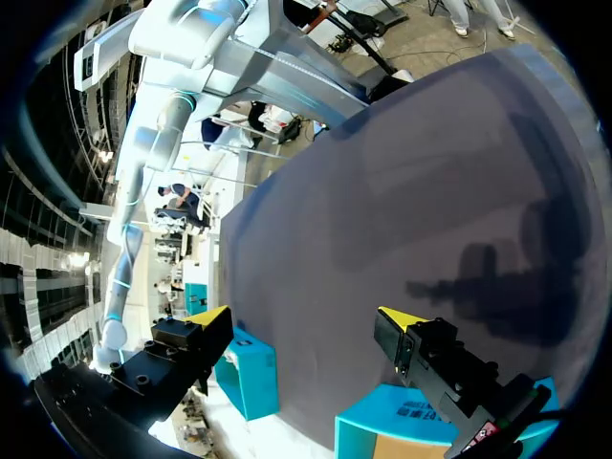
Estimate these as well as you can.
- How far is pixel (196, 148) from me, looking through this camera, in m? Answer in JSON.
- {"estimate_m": 3.16}
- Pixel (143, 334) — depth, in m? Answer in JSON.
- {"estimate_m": 4.83}
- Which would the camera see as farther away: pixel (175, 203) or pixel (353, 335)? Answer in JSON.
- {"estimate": "pixel (175, 203)"}
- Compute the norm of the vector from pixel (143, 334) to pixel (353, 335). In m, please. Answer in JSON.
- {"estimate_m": 8.04}
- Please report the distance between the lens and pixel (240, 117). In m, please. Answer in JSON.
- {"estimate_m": 2.82}
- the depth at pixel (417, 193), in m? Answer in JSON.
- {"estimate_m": 0.33}
